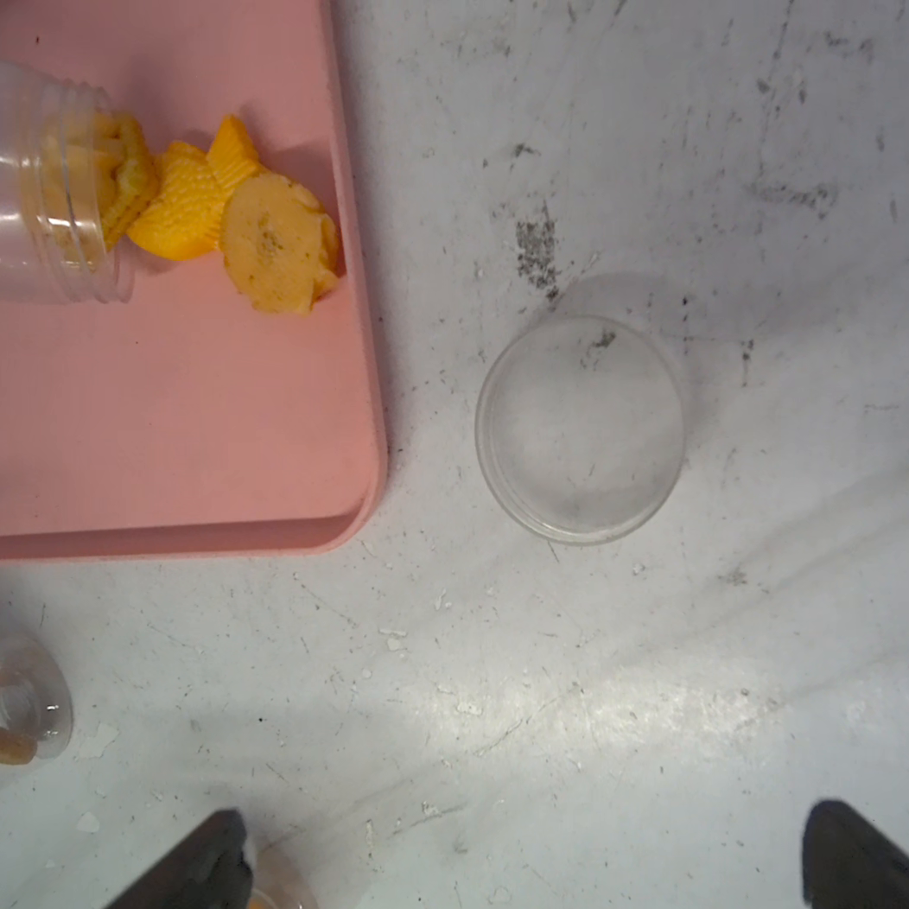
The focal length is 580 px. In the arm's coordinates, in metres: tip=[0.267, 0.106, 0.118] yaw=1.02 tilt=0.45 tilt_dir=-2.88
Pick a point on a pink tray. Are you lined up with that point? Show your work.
Pink tray: pixel (172, 422)
Spot straight below the gripper: (632, 619)
Gap right in the image: about -0.185 m
Gap up in the image: about 0.057 m
Image right, in the arm's axes = (cos(yaw), sin(yaw)) = (cos(1.02), sin(1.02)) = (0.523, 0.852)
Image up, in the arm's axes = (-sin(yaw), cos(yaw)) = (-0.852, 0.523)
Move = gap right * image right + gap up * image up = -0.185 * (0.523, 0.852) + 0.057 * (-0.852, 0.523) = (-0.145, -0.128) m
Goal = tip + move = (0.267, 0.106) + (-0.145, -0.128) = (0.122, -0.022) m
Distance to move = sqrt((-0.145)^2 + (-0.128)^2) = 0.193 m
Lined up (within 0.02 m)? 0.193 >= 0.02, so no
